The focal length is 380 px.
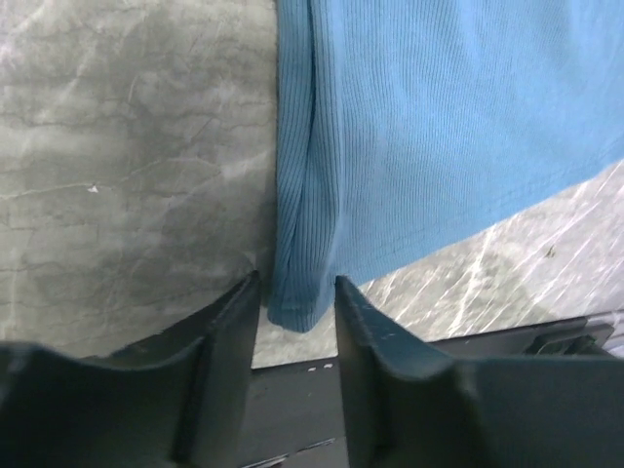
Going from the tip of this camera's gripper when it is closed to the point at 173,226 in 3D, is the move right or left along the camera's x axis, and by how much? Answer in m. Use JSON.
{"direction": "left", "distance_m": 0.039}

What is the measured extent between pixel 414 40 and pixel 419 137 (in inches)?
1.50

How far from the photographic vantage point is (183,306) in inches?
5.55

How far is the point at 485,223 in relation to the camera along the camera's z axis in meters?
0.21

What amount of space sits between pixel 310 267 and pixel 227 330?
58mm

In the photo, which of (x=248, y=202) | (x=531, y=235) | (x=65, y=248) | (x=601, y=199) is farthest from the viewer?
(x=601, y=199)

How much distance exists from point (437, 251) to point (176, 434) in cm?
16.9

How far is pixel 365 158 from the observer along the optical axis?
5.81 inches

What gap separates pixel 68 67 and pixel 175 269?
67 millimetres

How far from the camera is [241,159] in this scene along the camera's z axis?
12.4 cm

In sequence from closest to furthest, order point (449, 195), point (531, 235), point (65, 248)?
point (65, 248), point (449, 195), point (531, 235)

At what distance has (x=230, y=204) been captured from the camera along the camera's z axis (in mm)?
130

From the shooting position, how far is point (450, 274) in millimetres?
225

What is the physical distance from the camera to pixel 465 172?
0.604ft

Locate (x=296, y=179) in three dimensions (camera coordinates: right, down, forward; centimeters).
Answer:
(-0.5, -2.0, 13.4)

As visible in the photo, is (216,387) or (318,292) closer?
(216,387)

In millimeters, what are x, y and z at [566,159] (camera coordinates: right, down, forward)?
(154, -46, 226)

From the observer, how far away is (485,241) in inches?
8.90

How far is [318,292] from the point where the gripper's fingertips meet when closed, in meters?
0.01

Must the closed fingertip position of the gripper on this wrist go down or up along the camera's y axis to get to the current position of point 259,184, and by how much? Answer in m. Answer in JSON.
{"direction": "up", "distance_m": 0.036}

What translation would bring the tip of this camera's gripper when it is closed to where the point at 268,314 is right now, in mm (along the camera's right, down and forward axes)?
(-12, 15, 12)

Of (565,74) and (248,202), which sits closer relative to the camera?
(248,202)

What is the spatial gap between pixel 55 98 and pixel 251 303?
0.08 meters

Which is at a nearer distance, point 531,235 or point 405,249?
point 405,249

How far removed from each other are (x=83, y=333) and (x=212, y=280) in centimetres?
4.5

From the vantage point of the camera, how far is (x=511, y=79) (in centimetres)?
16.9

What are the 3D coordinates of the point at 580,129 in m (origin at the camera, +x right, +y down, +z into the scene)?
(0.156, -0.062, 0.218)
